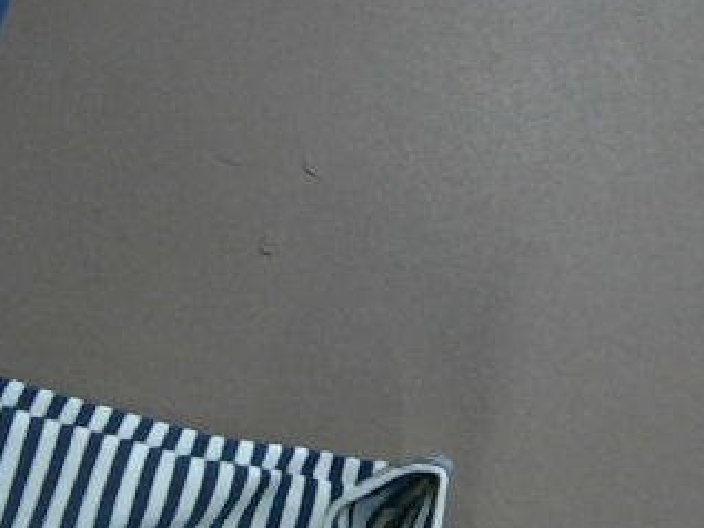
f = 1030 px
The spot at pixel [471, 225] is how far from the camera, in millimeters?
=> Around 248mm.
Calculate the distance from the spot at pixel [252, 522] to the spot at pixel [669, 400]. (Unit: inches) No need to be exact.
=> Around 4in.
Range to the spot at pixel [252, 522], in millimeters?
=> Around 216mm.
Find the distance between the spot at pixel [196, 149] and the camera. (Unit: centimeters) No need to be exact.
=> Around 24cm.
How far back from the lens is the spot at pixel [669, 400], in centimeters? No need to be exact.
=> Around 25cm.
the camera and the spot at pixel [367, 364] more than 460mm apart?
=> No.
